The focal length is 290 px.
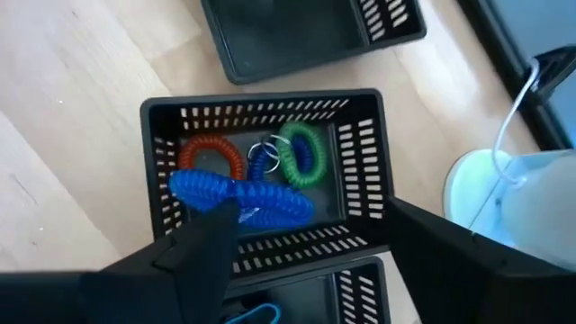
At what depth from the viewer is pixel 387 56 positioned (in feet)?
0.888

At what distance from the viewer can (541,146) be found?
31.4 cm

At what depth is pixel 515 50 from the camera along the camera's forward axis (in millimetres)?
294

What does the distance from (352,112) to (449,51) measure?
0.497 feet

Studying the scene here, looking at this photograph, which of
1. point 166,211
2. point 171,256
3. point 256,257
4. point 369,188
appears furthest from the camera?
point 369,188

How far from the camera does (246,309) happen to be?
216 mm

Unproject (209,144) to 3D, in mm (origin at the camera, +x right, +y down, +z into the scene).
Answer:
(-57, -12, 213)

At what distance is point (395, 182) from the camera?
0.267 meters

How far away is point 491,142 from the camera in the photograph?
0.989 feet

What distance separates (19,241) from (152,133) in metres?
0.118

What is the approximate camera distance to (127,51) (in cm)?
20.8

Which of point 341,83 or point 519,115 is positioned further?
point 519,115

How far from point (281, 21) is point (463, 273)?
230 millimetres

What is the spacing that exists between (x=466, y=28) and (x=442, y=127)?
10.9 centimetres

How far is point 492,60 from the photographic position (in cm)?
30.3

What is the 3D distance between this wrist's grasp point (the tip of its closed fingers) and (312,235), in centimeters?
12.3

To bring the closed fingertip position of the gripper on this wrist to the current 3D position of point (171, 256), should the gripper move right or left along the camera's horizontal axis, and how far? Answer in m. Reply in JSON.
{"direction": "left", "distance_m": 0.035}

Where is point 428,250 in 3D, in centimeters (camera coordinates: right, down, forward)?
(3.8, 2.4, 7.9)

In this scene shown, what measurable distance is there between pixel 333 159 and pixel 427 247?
6.66 inches

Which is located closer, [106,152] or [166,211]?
[166,211]

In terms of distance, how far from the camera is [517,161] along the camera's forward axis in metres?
0.282

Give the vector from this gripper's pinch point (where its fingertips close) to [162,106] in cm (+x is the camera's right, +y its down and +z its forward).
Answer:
(-8.0, -4.9, 5.4)

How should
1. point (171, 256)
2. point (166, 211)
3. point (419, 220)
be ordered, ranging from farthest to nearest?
point (166, 211), point (419, 220), point (171, 256)

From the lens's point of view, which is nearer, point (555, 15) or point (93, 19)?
point (93, 19)

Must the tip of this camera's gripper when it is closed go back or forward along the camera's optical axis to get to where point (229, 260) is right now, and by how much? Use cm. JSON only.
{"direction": "back", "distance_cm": 1.7}

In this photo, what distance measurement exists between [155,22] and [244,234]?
17.1 centimetres

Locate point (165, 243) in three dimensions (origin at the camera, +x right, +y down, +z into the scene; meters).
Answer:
(-0.028, 0.019, 0.068)
